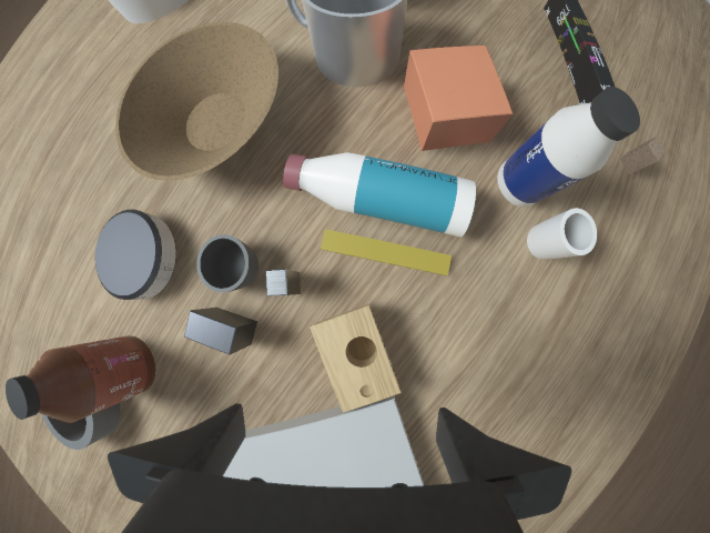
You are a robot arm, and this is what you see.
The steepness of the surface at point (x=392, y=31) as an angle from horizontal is 90°.
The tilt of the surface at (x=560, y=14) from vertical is 0°.
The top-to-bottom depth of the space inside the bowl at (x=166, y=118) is 6cm.
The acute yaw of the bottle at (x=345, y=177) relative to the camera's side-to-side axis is 13°.
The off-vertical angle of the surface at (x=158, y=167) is 36°.
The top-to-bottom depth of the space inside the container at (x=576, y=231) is 6cm.
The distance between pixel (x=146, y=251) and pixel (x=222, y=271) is 7cm.
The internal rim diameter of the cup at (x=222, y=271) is 4cm.
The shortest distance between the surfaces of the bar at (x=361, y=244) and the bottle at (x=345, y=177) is 2cm.
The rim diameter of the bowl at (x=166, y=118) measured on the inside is 15cm.
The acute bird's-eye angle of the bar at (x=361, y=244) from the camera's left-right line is 12°.
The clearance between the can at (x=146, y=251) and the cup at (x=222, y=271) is 4cm.
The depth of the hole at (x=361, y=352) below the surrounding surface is 3cm.
